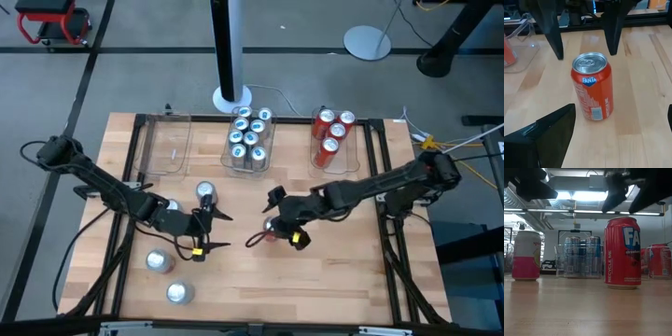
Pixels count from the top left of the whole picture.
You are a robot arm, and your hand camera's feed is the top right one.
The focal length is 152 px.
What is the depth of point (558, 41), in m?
0.18
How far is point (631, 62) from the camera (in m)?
0.43
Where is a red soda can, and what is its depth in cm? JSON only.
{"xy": [591, 86], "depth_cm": 22.6}
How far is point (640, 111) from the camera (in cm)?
30.9
